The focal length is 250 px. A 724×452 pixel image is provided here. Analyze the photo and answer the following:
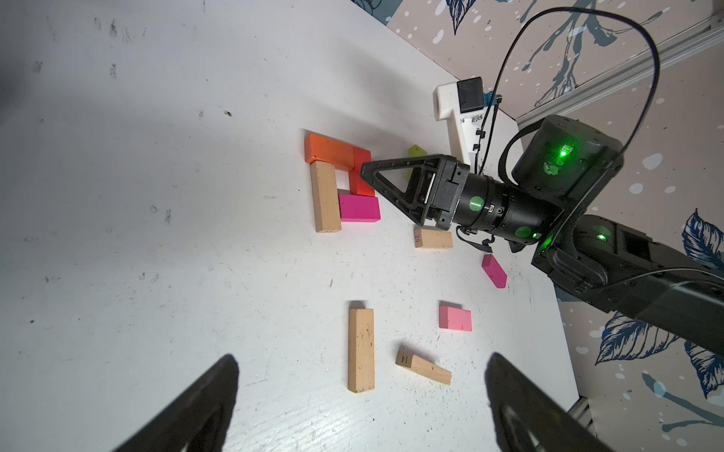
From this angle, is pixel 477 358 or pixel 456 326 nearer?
pixel 456 326

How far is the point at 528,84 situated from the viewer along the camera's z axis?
2.230 feet

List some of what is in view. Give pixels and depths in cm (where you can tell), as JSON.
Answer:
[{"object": "long tan block", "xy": [360, 348], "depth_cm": 26.6}, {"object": "slanted tan block", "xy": [423, 363], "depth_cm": 30.1}, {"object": "tan stem block", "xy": [324, 197], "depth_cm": 28.1}, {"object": "lime block", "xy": [414, 151]}, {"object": "short tan block", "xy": [433, 238], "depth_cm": 38.1}, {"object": "magenta block", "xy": [358, 208], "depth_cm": 30.7}]

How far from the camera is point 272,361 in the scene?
0.743ft

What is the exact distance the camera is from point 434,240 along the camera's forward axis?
382 millimetres

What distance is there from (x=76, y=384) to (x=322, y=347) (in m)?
0.172

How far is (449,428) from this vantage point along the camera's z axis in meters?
0.336

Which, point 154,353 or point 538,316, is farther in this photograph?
point 538,316

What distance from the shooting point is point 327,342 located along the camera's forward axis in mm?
262

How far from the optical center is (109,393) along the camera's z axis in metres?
0.165

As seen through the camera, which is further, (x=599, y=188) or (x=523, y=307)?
(x=523, y=307)

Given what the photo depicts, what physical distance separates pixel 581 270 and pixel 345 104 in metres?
0.319

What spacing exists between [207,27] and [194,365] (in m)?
0.296

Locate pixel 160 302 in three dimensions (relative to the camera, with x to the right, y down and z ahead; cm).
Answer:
(-14.9, 5.7, 19.0)

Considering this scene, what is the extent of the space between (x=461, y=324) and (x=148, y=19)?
48.4 cm

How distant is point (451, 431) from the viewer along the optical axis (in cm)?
33.8

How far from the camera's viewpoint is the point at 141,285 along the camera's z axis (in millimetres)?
186

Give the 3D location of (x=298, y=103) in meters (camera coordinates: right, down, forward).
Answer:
(-0.074, -0.133, 0.305)
